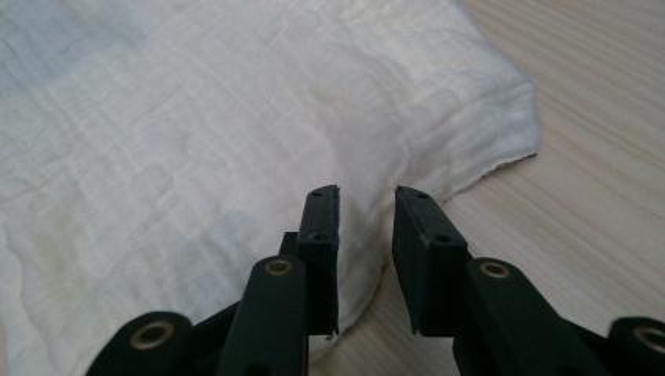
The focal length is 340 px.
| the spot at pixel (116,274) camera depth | 11.9 centimetres |
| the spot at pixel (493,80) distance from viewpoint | 12.9 centimetres |
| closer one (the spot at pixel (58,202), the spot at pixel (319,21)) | The spot at pixel (58,202) |
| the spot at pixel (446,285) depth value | 7.1 centimetres |
